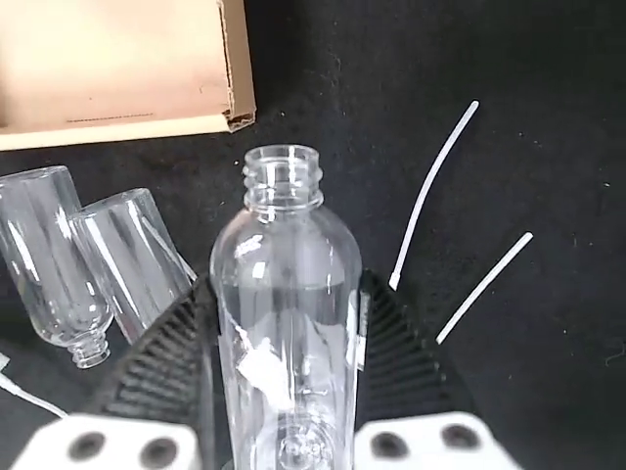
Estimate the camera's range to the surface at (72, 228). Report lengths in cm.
22.9 cm
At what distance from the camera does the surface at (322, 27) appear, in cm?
20.4 cm
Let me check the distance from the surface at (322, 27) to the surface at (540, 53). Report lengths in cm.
9.7 cm
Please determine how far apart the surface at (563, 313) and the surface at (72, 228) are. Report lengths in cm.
25.9 cm
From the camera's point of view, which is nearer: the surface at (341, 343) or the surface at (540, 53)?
The surface at (341, 343)
